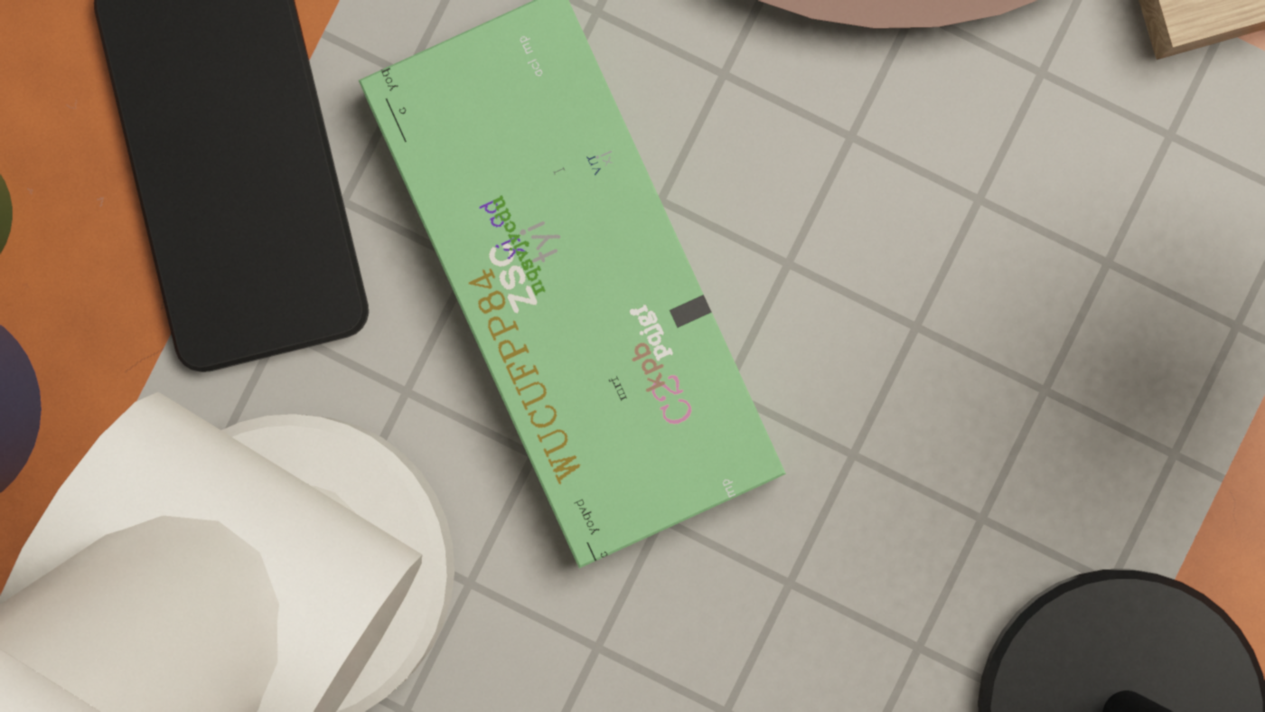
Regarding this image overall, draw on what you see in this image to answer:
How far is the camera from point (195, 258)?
0.765m

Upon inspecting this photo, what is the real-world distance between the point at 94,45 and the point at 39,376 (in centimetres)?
12.2

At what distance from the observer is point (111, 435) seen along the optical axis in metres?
0.586

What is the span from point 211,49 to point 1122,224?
0.334 m

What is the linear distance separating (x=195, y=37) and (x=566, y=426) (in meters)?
0.195

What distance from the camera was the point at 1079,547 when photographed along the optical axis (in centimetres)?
76.3

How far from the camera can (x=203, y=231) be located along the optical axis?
765 millimetres

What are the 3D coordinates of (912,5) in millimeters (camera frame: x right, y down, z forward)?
(99, -124, 754)

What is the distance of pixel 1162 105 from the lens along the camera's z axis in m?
0.769

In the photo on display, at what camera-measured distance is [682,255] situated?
0.747 meters

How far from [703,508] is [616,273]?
3.45 inches

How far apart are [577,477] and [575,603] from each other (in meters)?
0.051

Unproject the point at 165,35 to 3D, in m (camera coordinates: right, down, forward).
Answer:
(-0.168, -0.115, 0.768)

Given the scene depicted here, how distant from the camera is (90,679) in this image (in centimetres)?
47.3

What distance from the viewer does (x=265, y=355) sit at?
764 millimetres

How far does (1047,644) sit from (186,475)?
320 mm

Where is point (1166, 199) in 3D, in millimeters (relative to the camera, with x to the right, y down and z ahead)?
(192, -56, 768)

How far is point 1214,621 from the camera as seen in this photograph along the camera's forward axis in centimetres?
74.7
